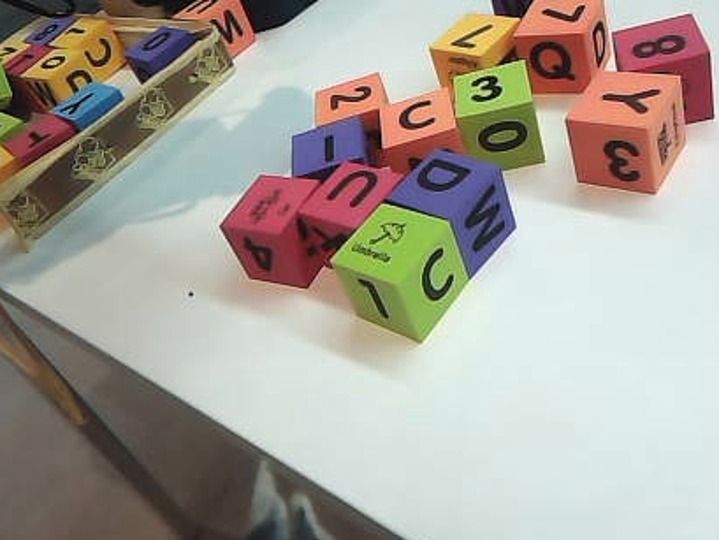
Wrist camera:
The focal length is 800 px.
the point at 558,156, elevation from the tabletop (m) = 0.000
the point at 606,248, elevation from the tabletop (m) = 0.000
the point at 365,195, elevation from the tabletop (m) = 0.049
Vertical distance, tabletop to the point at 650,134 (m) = 0.043
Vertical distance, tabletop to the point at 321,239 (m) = 0.028
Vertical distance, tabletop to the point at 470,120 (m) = 0.045
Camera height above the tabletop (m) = 0.336
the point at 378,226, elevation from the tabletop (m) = 0.050
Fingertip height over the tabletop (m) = 0.254
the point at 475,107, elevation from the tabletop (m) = 0.050
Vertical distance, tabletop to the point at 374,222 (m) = 0.050
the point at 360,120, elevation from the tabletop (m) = 0.048
